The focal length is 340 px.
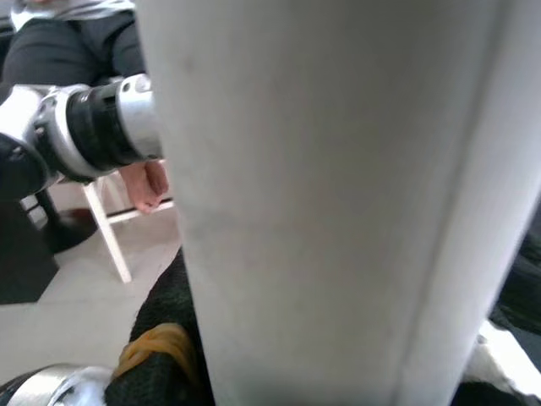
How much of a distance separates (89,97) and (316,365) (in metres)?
0.238

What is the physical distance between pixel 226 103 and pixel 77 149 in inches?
9.15

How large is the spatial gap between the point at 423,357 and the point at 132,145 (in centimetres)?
22.7

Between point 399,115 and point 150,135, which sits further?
point 150,135

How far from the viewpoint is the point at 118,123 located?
23.3 cm

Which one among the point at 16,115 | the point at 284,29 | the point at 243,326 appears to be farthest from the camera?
the point at 16,115

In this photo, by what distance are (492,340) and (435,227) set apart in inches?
1.53

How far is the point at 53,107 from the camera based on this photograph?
228mm

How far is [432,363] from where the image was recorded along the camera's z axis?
0.205 ft

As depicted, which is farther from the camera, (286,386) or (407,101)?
(286,386)

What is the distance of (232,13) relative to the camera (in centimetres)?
4.2

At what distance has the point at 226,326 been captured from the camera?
6.2cm

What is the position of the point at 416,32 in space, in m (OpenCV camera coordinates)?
(0.017, -0.019, 0.039)

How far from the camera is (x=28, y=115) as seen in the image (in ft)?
0.730

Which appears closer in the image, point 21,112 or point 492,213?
point 492,213

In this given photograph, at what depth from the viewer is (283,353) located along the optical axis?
0.201 ft

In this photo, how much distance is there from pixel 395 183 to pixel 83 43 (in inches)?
45.47

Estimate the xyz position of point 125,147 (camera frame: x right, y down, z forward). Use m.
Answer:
(-0.103, -0.036, 0.242)

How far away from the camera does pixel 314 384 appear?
6.4cm

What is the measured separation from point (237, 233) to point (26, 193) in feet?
0.816

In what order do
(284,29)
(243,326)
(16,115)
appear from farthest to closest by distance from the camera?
1. (16,115)
2. (243,326)
3. (284,29)

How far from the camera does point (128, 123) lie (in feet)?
0.752

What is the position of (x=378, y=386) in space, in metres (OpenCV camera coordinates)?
(0.020, 0.035, 0.063)
